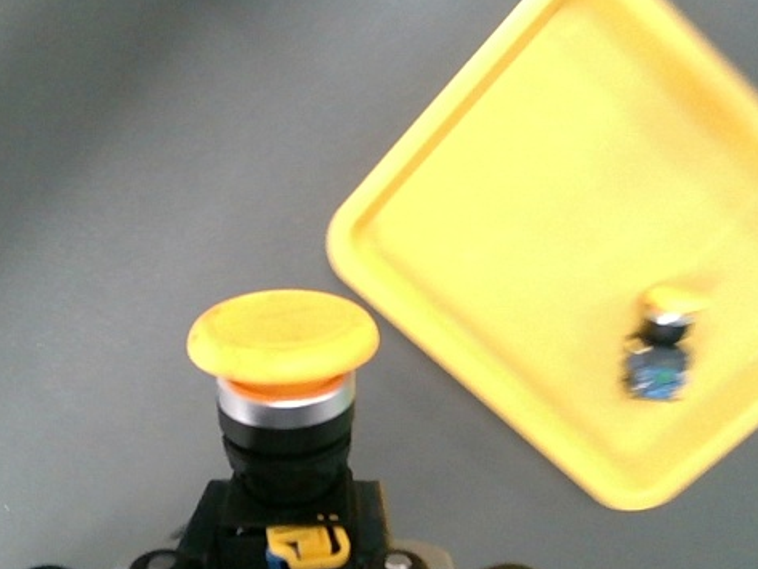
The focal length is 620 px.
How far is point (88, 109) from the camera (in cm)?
45.6
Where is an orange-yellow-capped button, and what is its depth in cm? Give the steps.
Position in the image: (279, 343)
Edge pixels: (188, 343), (377, 343)
Apparent size = 377 − 188 = 189 px
Real size ≈ 4.0 cm
Depth = focal length × real size ÷ apparent size = 620 × 4.0 ÷ 189 = 13.1 cm
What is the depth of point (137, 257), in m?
0.484
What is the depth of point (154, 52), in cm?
44.2
